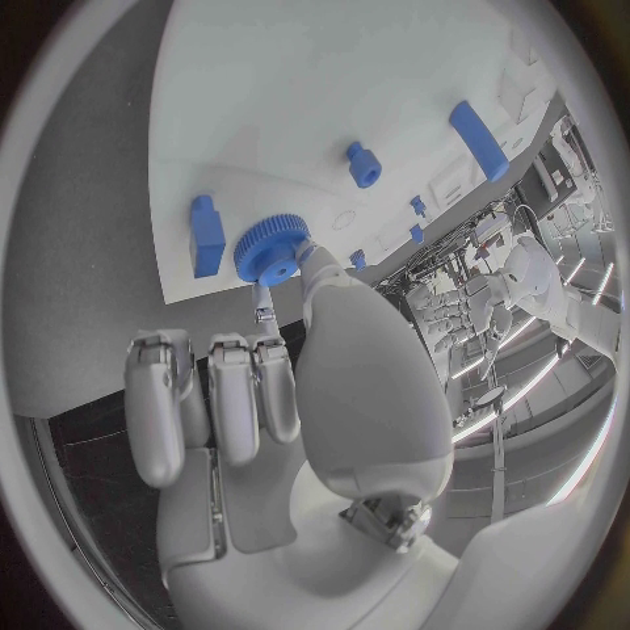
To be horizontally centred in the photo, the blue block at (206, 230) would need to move right.
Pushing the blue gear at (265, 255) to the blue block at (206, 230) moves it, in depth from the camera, closer
